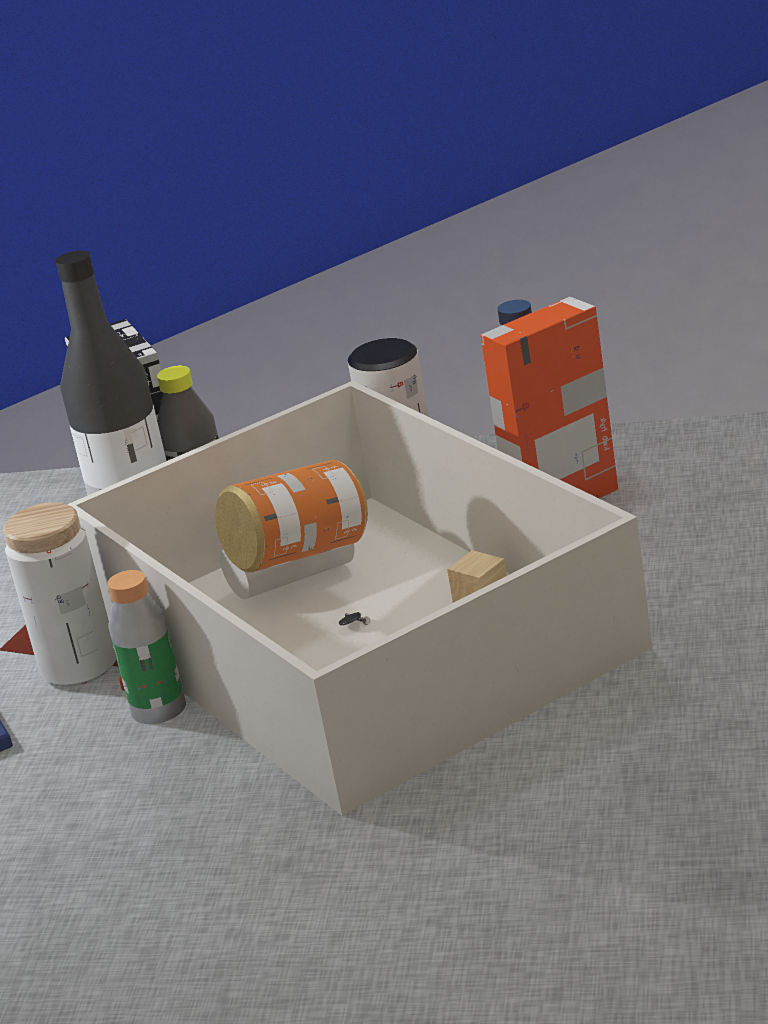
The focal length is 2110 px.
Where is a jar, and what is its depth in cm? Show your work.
Pixel: (59, 594)
Edge pixels: (35, 505), (83, 683)
Size in pixels = √((83 − 35)² + (683 − 505)²) = 184 px
Actual size ≈ 15.5 cm
Depth = focal length × actual size / size in pixels = 2110 × 15.5 / 184 = 177.7 cm
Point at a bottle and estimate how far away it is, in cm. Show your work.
Pixel: (144, 650)
Edge pixels: (124, 571), (161, 721)
Size in pixels = √((161 − 124)² + (721 − 571)²) = 154 px
Actual size ≈ 12.8 cm
Depth = focal length × actual size / size in pixels = 2110 × 12.8 / 154 = 175.4 cm
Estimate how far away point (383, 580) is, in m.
1.839
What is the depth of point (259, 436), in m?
1.885
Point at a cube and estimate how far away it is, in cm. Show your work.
Pixel: (474, 573)
Edge pixels: (450, 582), (499, 558)
Size in pixels = √((499 − 450)² + (582 − 558)²) = 55 px
Actual size ≈ 4.6 cm
Depth = focal length × actual size / size in pixels = 2110 × 4.6 / 55 = 176.5 cm
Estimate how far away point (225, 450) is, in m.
1.869
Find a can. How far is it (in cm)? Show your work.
Pixel: (291, 515)
Edge pixels: (218, 534), (365, 497)
Size in pixels = √((365 − 218)² + (534 − 497)²) = 152 px
Actual size ≈ 12.6 cm
Depth = focal length × actual size / size in pixels = 2110 × 12.6 / 152 = 174.9 cm
